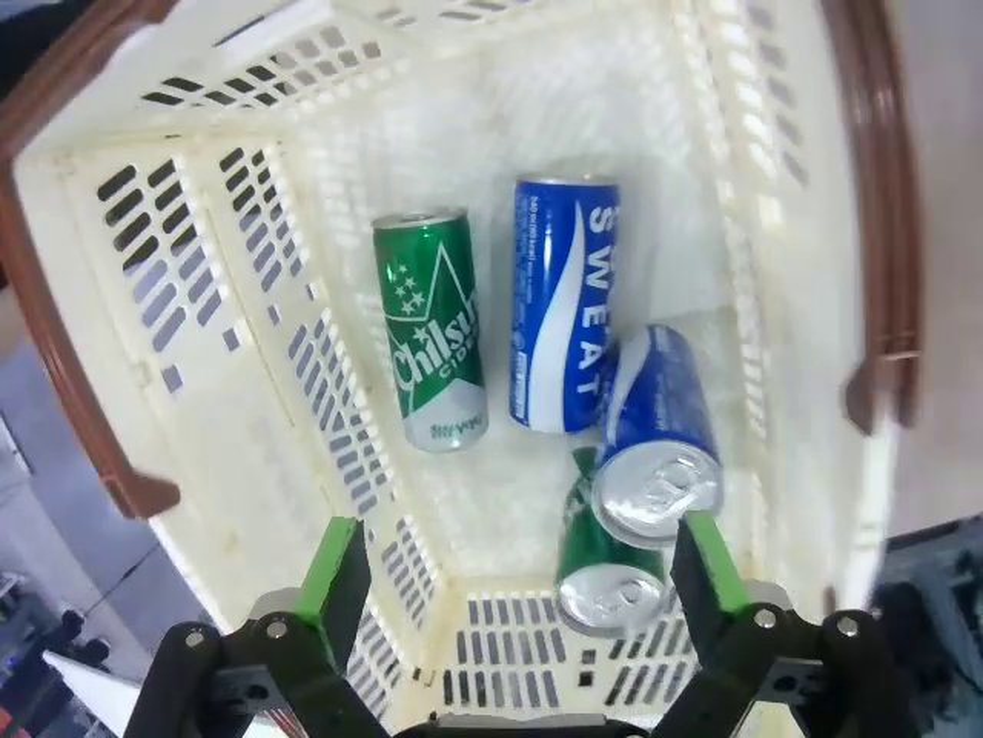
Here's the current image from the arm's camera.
<question>Does the width of the blue Sweat can at <564, 300> exceed 4 inches?</question>
<answer>No.</answer>
<question>What depth does the camera see the blue Sweat can at <564, 300> at, in inches? Reply in plain English.</question>
<answer>10.2 inches.</answer>
<question>The blue Sweat can at <564, 300> from the green Chilsung can at <427, 348>, distance, in inches? Reply in plain English.</question>
<answer>It comes to 3.0 inches.</answer>
<question>Depth reading at the green Chilsung can at <427, 348>, in inches? Reply in plain English.</question>
<answer>Its depth is about 11.3 inches.</answer>
